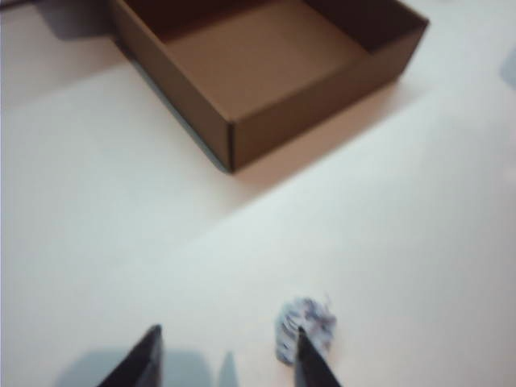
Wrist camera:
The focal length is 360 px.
> Find the distance between the paper box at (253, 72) and the camera.
352 mm
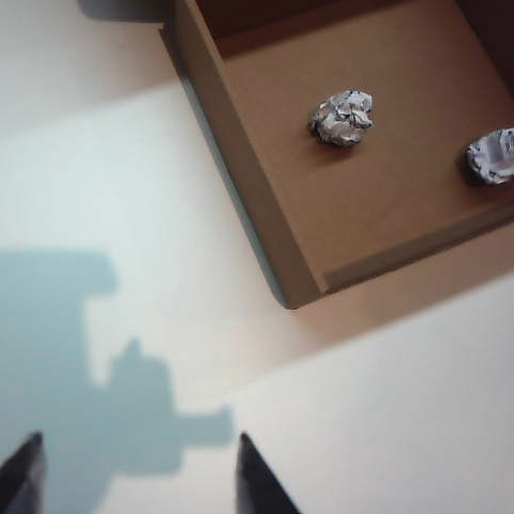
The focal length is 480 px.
> Find the distance between the paper box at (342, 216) and the camera.
303 mm
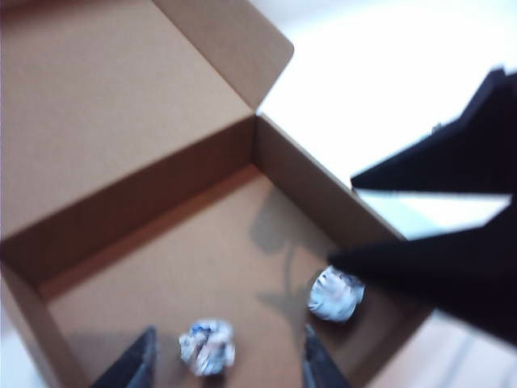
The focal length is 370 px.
> Find the distance between the paper box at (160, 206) and the camera.
291 mm
